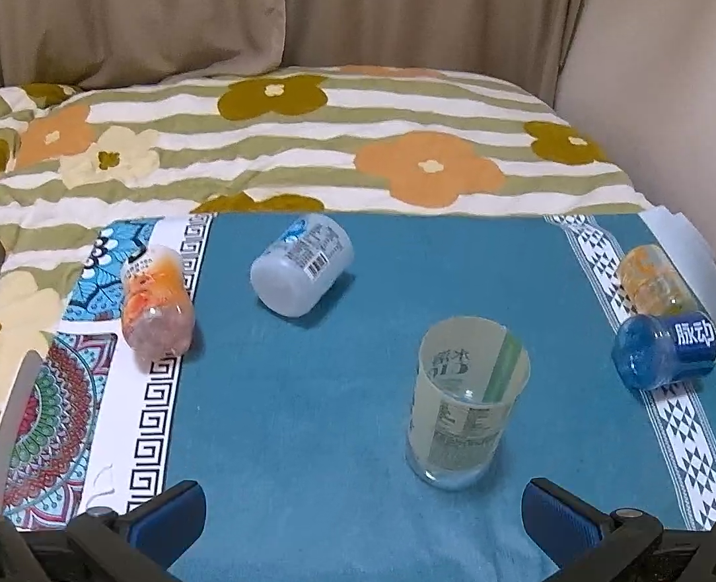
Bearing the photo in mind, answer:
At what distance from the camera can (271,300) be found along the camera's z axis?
1.328 feet

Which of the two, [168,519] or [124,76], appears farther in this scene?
[124,76]

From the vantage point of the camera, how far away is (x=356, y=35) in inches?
54.78

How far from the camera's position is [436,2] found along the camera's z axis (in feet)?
4.370

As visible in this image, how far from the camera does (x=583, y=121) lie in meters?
1.333

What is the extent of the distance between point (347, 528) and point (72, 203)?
85.2cm

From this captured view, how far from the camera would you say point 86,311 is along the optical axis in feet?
1.341

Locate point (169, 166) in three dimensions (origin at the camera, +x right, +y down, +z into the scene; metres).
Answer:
(-0.390, -0.272, 0.961)

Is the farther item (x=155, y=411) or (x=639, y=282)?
(x=639, y=282)

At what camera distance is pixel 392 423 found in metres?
0.348

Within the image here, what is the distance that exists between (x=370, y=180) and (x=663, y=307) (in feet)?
2.027

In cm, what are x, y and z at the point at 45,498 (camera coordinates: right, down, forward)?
(-22.5, 13.8, 27.7)

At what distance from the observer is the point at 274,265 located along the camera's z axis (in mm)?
379

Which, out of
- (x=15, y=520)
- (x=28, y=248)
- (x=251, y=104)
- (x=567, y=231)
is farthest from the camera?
(x=251, y=104)

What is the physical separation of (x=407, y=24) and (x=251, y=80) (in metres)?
0.541

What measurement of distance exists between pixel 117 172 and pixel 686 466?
1.082m

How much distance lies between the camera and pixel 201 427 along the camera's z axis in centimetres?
33.6
